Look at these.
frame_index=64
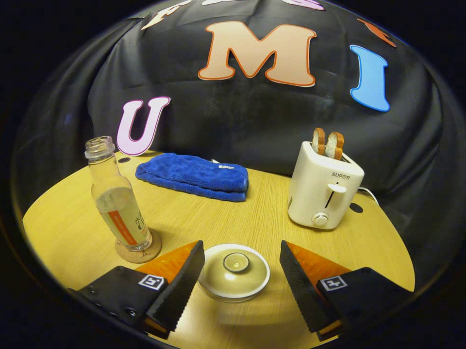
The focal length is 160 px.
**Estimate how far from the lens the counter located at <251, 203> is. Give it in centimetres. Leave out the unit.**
37.8

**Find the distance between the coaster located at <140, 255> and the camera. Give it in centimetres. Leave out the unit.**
19.3

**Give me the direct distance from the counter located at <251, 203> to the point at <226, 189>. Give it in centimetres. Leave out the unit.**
7.6

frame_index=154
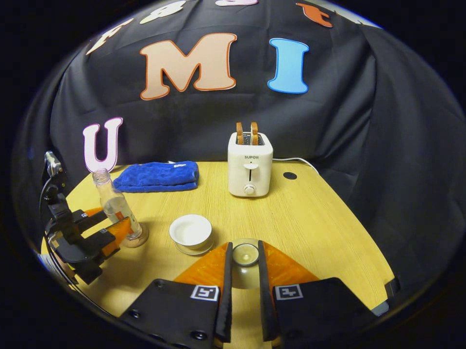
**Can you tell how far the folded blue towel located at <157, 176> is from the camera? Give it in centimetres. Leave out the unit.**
53.5

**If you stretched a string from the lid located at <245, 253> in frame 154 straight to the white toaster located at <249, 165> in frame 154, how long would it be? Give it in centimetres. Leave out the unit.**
30.1

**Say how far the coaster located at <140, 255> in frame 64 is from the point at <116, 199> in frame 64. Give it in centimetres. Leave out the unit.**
12.3

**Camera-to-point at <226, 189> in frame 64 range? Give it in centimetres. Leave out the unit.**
38.2

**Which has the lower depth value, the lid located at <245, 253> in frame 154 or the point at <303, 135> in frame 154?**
lid located at <245, 253> in frame 154

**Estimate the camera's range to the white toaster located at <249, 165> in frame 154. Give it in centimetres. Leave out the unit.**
40.0

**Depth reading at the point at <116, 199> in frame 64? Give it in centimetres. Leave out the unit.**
15.6

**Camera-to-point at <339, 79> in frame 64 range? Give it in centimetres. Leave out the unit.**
31.8

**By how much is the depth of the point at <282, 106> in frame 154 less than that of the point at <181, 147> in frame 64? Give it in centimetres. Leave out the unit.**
8.5

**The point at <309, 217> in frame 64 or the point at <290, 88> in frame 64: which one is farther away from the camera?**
point at <290, 88> in frame 64

